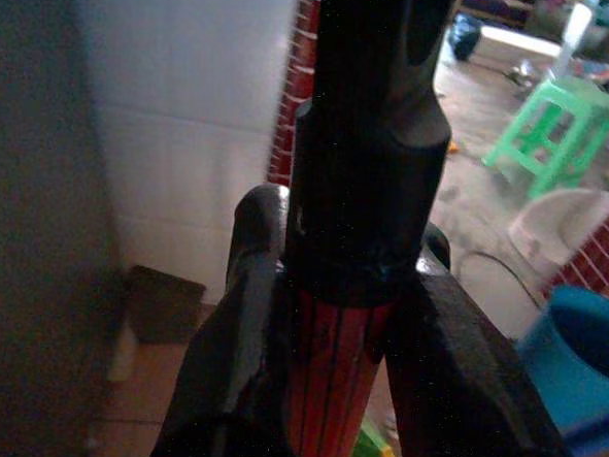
- Estimate the true distance between the point at (270, 15) and the point at (384, 34). No need to be exact. Tell me briefly.
- Roughly 57 centimeters.
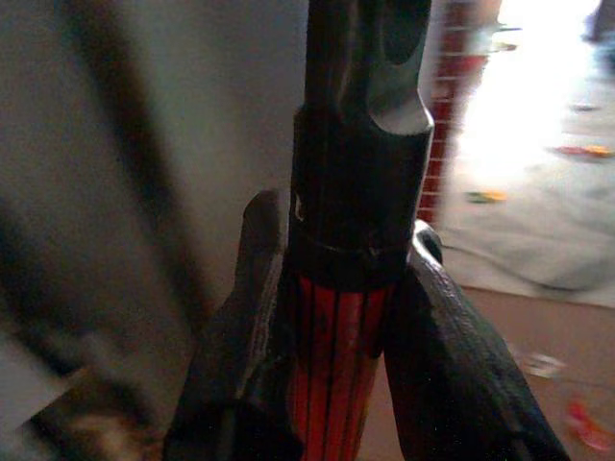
- Estimate the true distance between the point at (355, 340) and the point at (329, 192). No need to be exact. Tell me briefly.
- Roughly 3 centimeters.
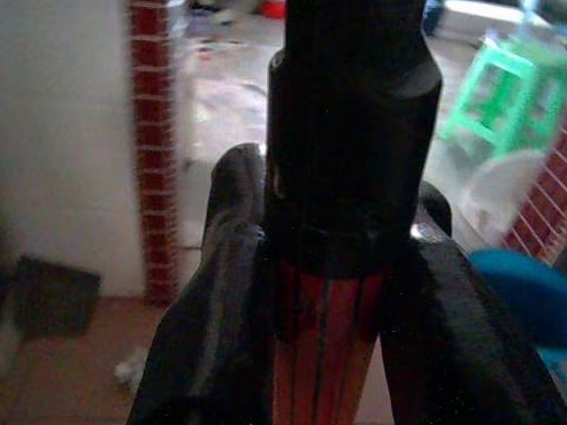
- Estimate the true distance between the point at (73, 380) and the point at (385, 165). No need to be exact. Tell me briefly.
- Roughly 97 centimeters.
